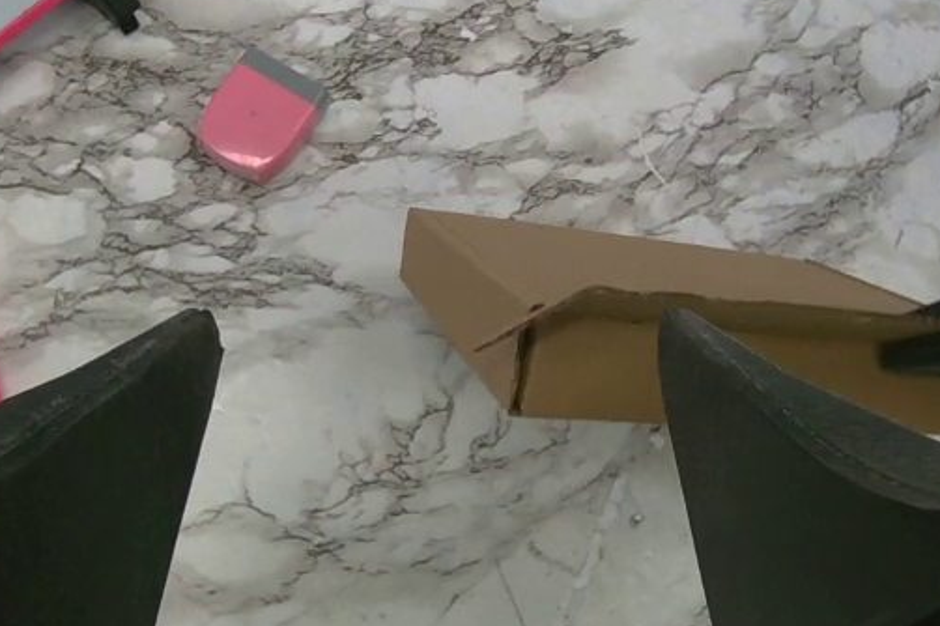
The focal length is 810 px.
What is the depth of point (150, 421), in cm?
11.6
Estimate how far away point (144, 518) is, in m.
0.114
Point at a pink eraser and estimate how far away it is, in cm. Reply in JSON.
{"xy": [260, 113], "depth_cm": 36.0}
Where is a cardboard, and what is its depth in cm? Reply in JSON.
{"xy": [546, 298], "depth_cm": 21.2}
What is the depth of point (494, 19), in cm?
42.4
